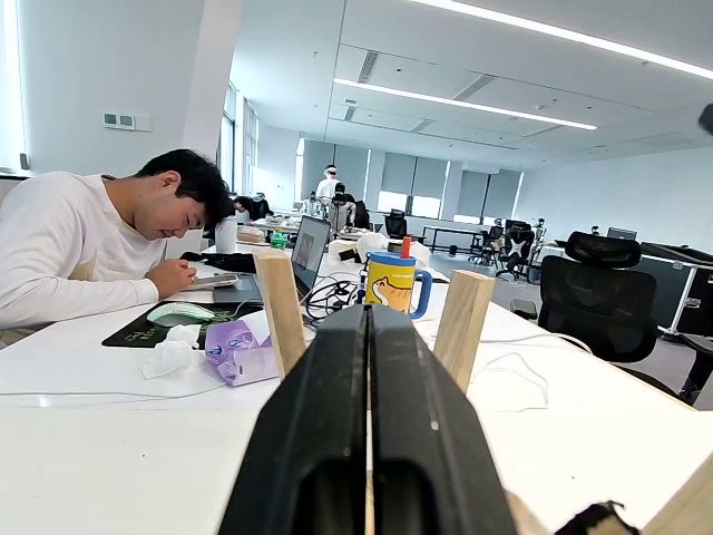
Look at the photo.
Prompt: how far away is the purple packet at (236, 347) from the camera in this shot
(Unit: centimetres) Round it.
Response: 51 cm

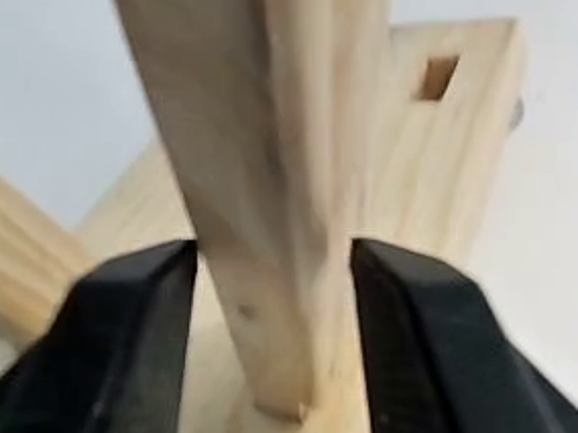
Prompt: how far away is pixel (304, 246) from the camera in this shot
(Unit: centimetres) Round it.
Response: 9 cm

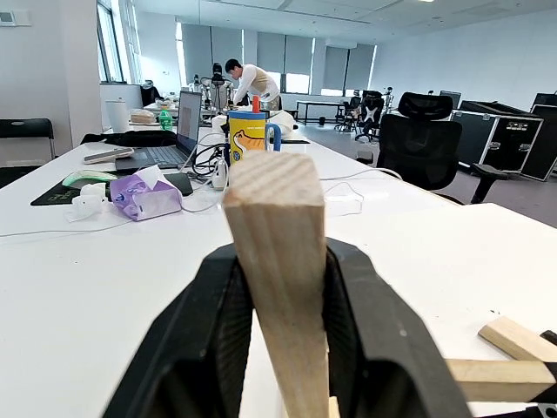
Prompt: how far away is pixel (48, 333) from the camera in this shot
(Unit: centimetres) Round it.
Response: 25 cm

